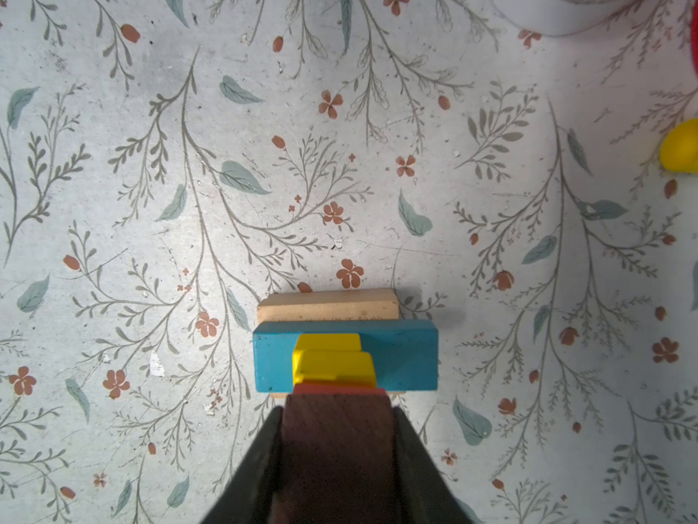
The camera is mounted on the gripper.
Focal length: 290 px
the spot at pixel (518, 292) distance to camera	7.3 inches.
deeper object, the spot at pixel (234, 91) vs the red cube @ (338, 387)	The spot at pixel (234, 91).
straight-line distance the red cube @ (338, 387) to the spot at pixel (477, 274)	4.9 inches.
